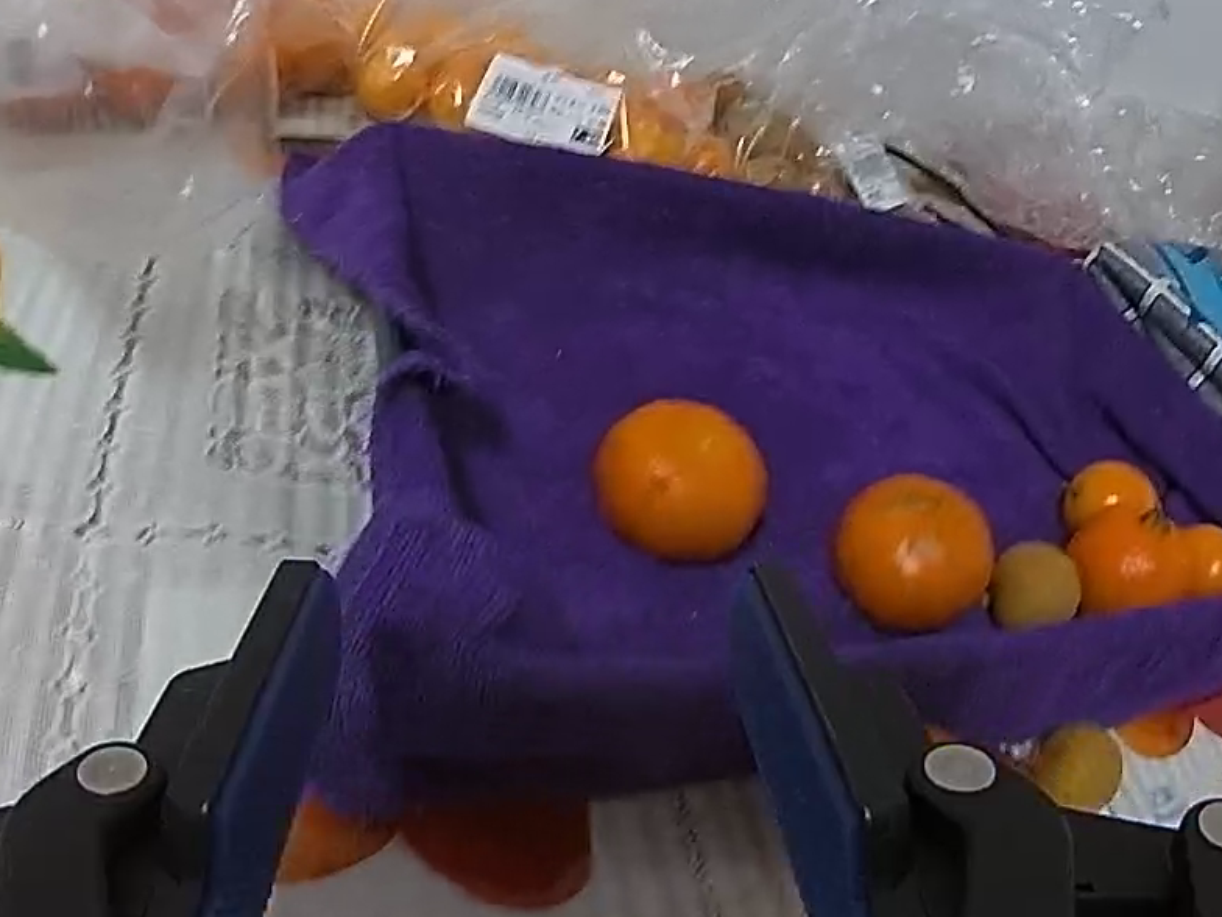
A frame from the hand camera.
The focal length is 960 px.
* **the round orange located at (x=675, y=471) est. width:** 1.6 inches
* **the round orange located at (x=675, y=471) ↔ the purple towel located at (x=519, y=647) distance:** 2.9 inches
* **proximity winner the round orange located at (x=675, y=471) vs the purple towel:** The purple towel
